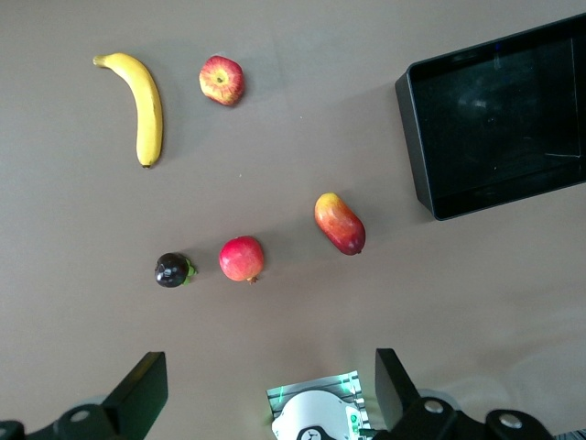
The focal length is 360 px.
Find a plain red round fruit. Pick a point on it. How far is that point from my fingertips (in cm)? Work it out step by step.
Where the fingertips would meet: at (273, 358), depth ≈ 16.4 cm
Plain red round fruit: at (241, 257), depth ≈ 60.8 cm
Forward = object depth - fingertip depth = 60.8 - 16.4 = 44.4 cm
Right of the fingertips ≈ -8.3 cm
Down from the fingertips ≈ -0.6 cm
Total distance = √(forward² + right² + down²) = √(44.4² + (-8.3)² + (-0.6)²) = 45.2 cm
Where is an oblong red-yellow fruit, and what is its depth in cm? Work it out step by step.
Position in the image: (341, 225)
Edges: (317, 199), (362, 250)
Span in pixels = √((362 - 317)² + (250 - 199)²) = 68 px
Real span ≈ 12.0 cm
Depth = focal length · real span / span in pixels = 360 · 12.0 / 68 = 63.5 cm
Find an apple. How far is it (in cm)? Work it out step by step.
Position in the image: (221, 73)
Edges: (202, 69), (243, 90)
Span in pixels = √((243 - 202)² + (90 - 69)²) = 46 px
Real span ≈ 6.9 cm
Depth = focal length · real span / span in pixels = 360 · 6.9 / 46 = 54.0 cm
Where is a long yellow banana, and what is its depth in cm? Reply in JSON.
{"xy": [124, 64], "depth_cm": 56.2}
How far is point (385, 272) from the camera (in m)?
0.687
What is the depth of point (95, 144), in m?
0.620
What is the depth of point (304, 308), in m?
0.703
